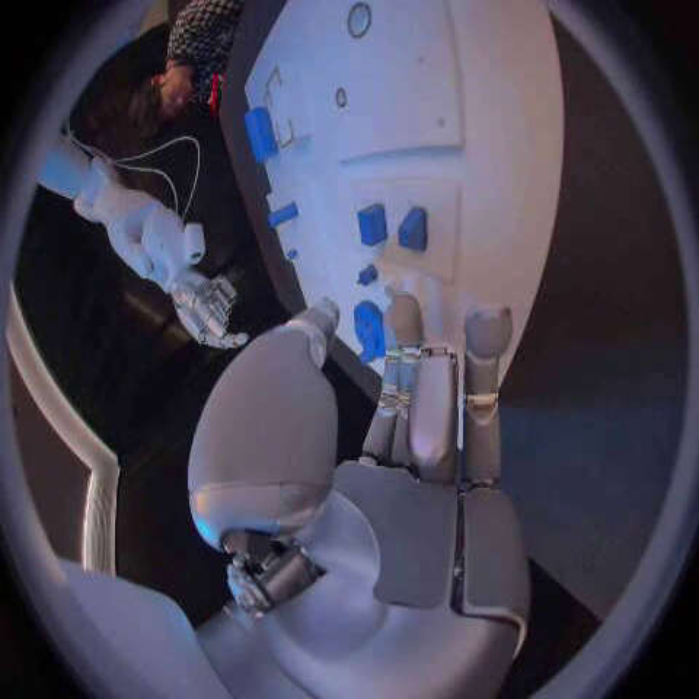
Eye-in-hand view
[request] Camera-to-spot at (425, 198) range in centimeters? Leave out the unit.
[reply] 11
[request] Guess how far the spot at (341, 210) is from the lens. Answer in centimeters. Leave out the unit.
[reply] 18
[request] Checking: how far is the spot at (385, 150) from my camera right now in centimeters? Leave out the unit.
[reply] 11
